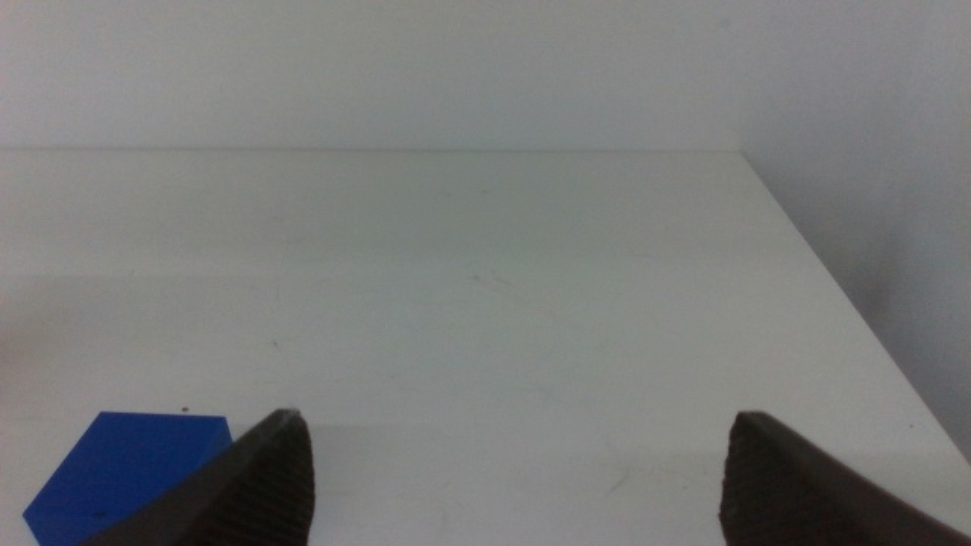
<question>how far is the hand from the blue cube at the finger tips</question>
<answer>about 0.185 metres</answer>
